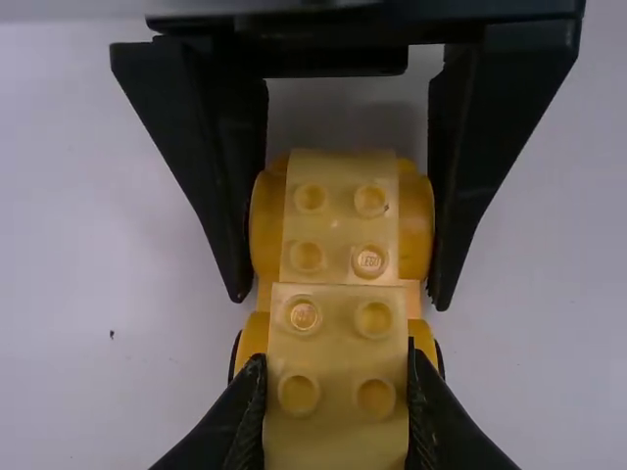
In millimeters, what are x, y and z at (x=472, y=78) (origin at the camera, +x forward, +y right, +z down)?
(78, 31, -33)

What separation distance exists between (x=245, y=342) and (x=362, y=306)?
36mm

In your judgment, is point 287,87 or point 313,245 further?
point 287,87

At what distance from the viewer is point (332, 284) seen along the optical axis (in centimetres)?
9.2

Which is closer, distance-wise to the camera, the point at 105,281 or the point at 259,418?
the point at 259,418

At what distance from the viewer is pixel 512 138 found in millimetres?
85

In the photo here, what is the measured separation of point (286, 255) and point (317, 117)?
7.8cm

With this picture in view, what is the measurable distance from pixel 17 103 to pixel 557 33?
0.200m

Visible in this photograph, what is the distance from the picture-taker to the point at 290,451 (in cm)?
5.4

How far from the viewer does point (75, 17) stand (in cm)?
17.4

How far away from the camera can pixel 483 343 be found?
0.130 m

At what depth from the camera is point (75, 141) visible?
158 millimetres

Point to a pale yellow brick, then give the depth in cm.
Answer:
[339, 421], 6.4 cm

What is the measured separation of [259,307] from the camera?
4.34 inches

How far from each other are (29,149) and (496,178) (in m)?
0.178

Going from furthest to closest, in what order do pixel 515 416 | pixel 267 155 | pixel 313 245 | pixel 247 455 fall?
pixel 267 155, pixel 515 416, pixel 313 245, pixel 247 455

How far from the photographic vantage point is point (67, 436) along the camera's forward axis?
0.421ft

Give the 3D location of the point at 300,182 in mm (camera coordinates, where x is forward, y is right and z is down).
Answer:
(104, -6, -15)
